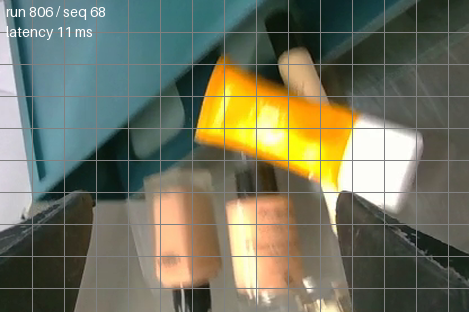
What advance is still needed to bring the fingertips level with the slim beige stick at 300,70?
10.5 centimetres
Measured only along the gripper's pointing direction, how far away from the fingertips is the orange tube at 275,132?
6.5 centimetres
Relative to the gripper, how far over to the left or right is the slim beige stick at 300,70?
right by 4.5 centimetres
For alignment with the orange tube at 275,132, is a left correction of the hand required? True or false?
false
